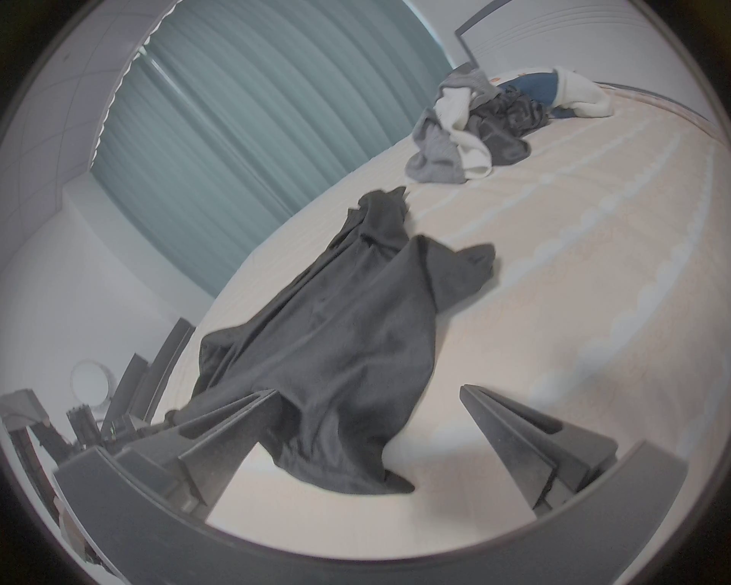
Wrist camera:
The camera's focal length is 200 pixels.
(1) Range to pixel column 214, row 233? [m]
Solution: 1.64 m.
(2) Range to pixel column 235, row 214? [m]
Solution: 1.54 m.
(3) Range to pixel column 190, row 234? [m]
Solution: 1.61 m.
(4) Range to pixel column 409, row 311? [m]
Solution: 0.13 m.
